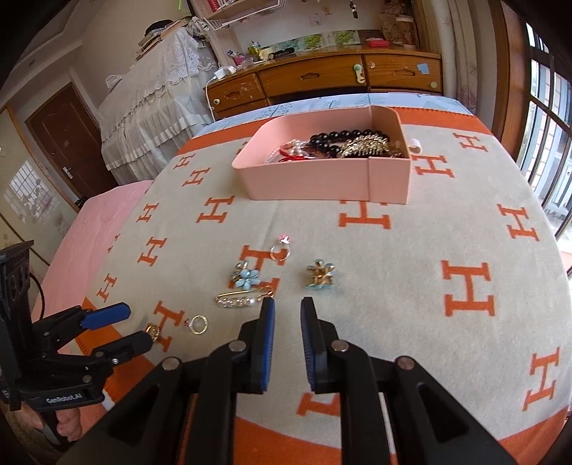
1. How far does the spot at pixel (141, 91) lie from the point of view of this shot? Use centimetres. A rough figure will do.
Roughly 99 cm
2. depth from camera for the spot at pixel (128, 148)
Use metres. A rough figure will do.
Roughly 1.30 m
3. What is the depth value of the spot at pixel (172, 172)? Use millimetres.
Roughly 393 mm
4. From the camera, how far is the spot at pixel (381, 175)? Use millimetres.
Roughly 164 mm
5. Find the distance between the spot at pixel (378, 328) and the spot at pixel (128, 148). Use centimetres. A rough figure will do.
Roughly 199 cm
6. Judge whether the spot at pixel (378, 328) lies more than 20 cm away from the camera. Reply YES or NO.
NO
